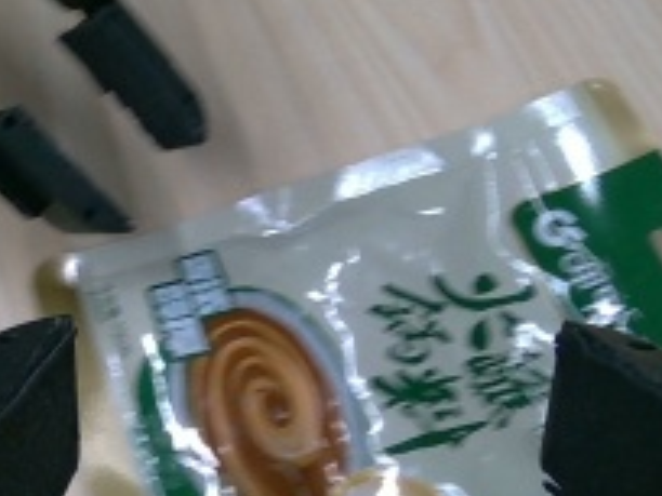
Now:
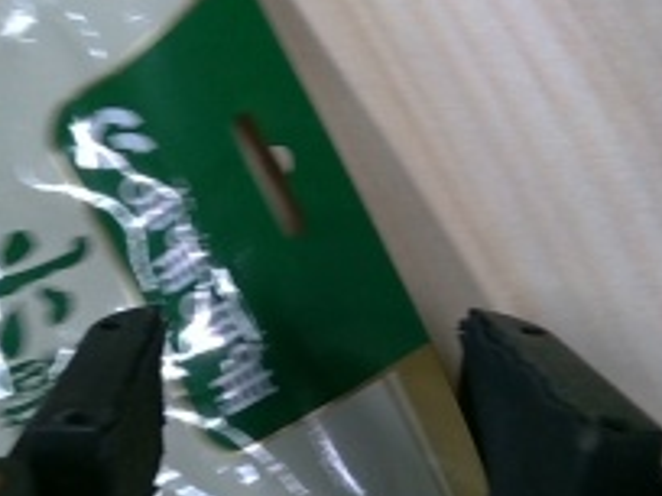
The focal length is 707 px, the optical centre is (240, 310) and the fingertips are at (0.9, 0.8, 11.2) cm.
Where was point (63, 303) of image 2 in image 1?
[515, 324]
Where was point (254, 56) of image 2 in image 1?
out of view
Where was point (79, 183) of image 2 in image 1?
[527, 251]
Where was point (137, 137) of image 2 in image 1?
[575, 230]
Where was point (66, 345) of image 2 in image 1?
[516, 350]
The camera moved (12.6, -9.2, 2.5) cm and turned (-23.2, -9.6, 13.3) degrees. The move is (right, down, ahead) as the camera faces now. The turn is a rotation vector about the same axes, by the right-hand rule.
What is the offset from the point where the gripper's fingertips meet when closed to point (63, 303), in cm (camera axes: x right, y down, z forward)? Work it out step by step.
Same point in image 1: (515, 324)
Lens distortion: small
Corrected for the turn = (515, 324) rotated by (23.2, 9.6, -13.3) degrees = (659, -84)
Parallax in x = 659 - 63 = 596 px
Pixels from centre = 659 - 240 = 419 px
Depth = (focal length * move right - pixels from centre * move ahead) / parallax = (707 * 12.6 - 419 * 2.5) / 596 = (8908.2 - 1047.5) / 596 = 7860.7 / 596 = 13.2 cm
Right of the camera = (x - centre x) * depth / focal length = (63 - 240) * 13.2 / 707 = -3.3 cm
Down from the camera = (y - centre y) * depth / focal length = (303 - 310) * 13.2 / 707 = -0.1 cm
Offset = (right, down, depth) - fingertips = (-3.3, -0.1, 13.2) - (0.9, 0.8, 11.2) = (-4.2, -0.9, 2.0) cm
If I closed now, would that point be between the fingertips? no
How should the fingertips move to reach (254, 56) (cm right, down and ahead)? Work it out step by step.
Same point in image 1: out of view, so can't triangulate
Depth: about 12.6 cm
Right of the camera = (x - centre x) * depth / focal length = (254 - 240) * 12.6 / 707 = 0.2 cm
Down from the camera = (y - centre y) * depth / focal length = (56 - 310) * 12.6 / 707 = -4.5 cm
Offset = (right, down, depth) - fingertips = (0.2, -4.5, 12.6) - (0.9, 0.8, 11.2) = (-0.7, -5.3, 1.4) cm
If I closed now, would that point be between the fingertips? no
